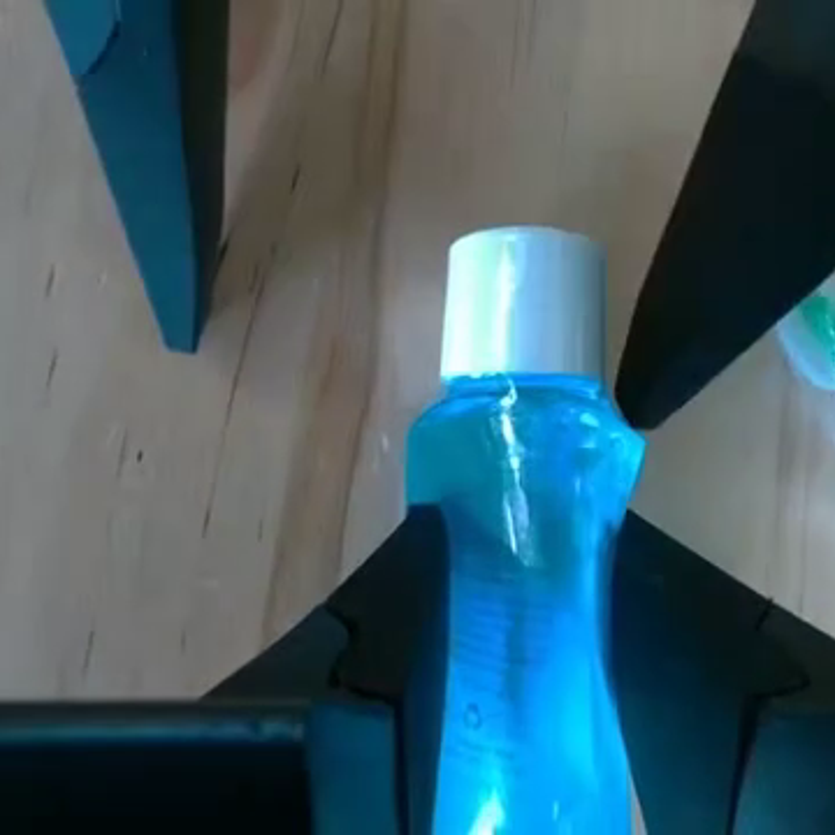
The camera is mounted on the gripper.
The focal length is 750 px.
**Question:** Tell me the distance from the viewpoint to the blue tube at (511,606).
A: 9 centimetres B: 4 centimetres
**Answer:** A

